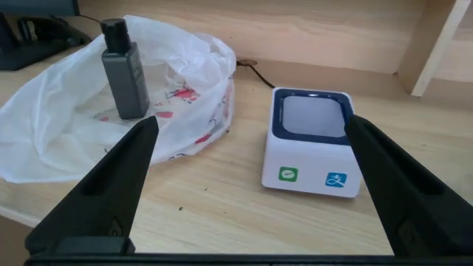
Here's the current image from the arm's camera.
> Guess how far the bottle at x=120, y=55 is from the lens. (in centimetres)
Around 32.4 centimetres
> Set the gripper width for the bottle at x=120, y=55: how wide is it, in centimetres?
Around 5.3 centimetres
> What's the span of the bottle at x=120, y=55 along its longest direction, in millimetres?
Around 138 millimetres
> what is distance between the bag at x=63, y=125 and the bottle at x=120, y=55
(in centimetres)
Around 11.6 centimetres
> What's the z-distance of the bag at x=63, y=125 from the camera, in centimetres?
Around 31.1 centimetres
